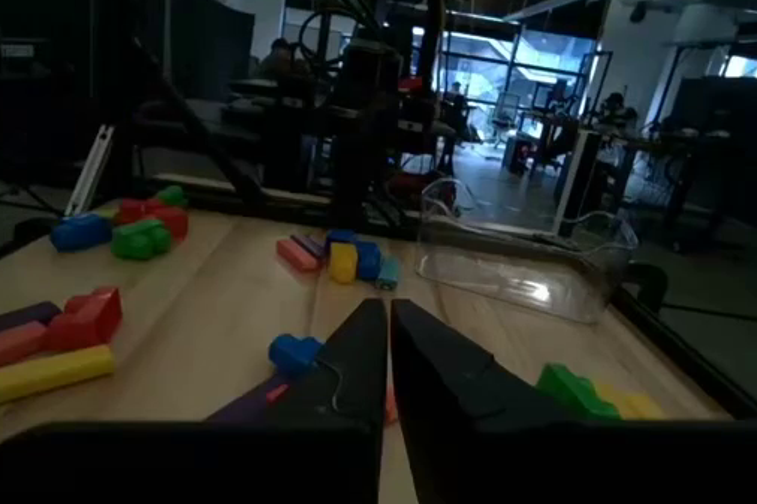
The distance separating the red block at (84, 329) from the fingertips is 13.2 inches.
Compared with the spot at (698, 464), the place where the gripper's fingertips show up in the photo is higher.
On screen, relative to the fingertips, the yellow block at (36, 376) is lower.
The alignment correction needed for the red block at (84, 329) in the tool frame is 8.2 inches left and 5.5 inches down.
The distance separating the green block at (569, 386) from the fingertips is 13.3 inches.
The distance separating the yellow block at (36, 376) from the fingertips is 12.6 inches.
